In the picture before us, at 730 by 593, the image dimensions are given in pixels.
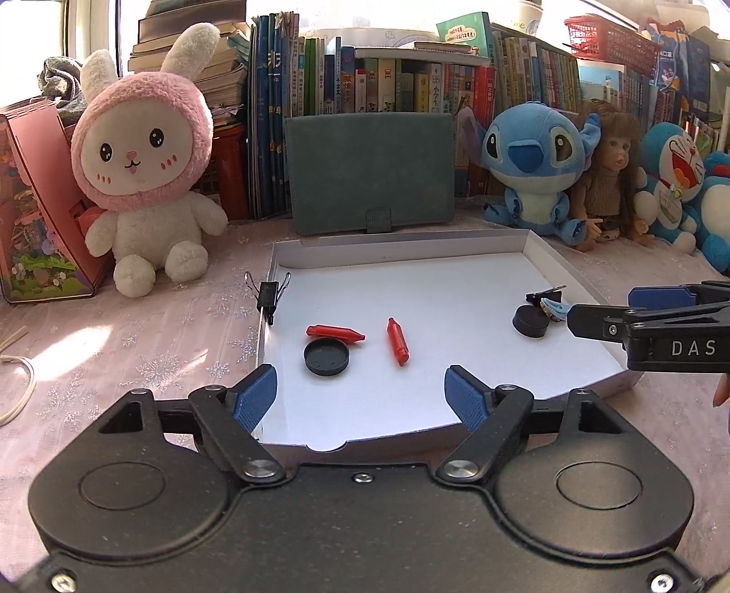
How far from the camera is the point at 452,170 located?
16.70 inches

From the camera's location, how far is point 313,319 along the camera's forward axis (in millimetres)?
288

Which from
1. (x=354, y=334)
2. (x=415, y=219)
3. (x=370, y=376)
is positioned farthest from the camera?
(x=415, y=219)

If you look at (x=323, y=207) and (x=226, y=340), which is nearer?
(x=226, y=340)

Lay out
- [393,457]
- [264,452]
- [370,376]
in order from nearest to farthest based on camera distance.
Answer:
1. [264,452]
2. [393,457]
3. [370,376]

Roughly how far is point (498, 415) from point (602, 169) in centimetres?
51.8

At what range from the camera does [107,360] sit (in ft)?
0.767

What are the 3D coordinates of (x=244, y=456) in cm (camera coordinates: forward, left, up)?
(6.3, 2.5, -3.6)

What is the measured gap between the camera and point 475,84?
17.01 inches

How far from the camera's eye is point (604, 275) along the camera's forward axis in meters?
0.364

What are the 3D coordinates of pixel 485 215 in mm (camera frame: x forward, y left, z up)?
(469, -180, 105)

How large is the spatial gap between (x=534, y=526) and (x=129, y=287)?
0.375 m

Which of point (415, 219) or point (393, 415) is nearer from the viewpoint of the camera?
point (393, 415)

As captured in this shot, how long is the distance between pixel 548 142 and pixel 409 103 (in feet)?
0.741

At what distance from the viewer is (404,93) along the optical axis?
46.0 centimetres

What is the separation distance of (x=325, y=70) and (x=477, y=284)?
34.3 cm

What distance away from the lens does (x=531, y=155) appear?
0.362 m

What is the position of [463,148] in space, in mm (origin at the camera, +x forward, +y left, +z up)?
(474, -153, 212)

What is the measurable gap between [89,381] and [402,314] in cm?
28.7

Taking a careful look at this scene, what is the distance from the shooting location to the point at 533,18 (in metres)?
0.447

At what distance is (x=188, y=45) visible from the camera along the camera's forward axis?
26.4 centimetres

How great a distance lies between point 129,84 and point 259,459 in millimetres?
350
